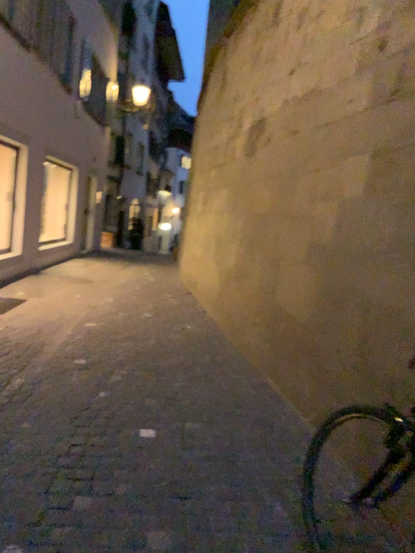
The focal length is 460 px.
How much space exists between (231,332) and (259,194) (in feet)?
4.68

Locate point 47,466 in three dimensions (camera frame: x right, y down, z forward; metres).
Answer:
(-0.81, 1.00, 2.35)

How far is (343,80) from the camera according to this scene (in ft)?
10.1

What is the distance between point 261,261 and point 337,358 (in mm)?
1535

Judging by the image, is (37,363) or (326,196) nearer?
(326,196)

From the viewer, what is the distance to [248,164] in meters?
4.88

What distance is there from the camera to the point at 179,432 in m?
2.82

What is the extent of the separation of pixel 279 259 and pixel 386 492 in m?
2.30

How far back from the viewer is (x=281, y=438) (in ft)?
9.32

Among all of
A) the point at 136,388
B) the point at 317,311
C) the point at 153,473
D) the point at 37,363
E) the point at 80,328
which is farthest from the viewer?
the point at 80,328

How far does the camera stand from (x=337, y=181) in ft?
9.77

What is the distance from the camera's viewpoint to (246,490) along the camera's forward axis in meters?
2.28

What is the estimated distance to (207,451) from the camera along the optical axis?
2.62m

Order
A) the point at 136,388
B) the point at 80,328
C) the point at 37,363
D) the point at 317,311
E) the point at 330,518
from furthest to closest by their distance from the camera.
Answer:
the point at 80,328 > the point at 37,363 > the point at 136,388 > the point at 317,311 > the point at 330,518

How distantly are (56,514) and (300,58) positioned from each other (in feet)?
12.2

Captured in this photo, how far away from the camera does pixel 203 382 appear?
3666 millimetres

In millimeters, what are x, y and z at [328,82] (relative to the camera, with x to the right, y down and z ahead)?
(871, -1347, 3299)

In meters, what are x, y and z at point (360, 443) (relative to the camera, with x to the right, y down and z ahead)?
(0.58, 0.65, 1.75)

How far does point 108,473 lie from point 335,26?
327cm

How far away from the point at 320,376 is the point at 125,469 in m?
1.29

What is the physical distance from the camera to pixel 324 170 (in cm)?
316

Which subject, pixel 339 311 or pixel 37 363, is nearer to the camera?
pixel 339 311

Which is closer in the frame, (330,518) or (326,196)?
(330,518)
